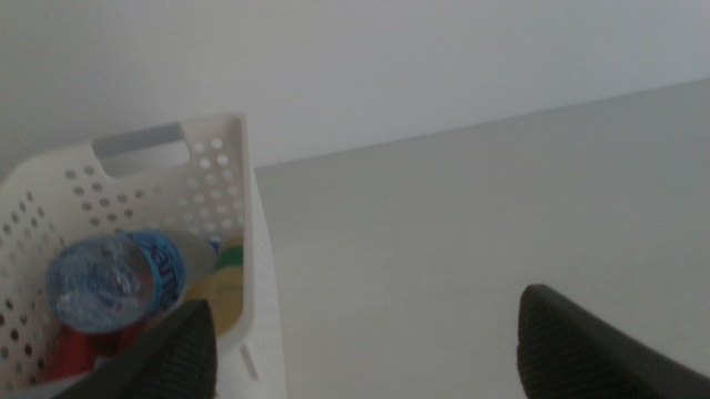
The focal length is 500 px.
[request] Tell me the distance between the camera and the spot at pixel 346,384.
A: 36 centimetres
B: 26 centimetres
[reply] A
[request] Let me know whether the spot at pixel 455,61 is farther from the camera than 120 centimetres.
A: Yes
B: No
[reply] B
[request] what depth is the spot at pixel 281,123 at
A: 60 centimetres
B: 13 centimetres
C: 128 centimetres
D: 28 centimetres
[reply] A
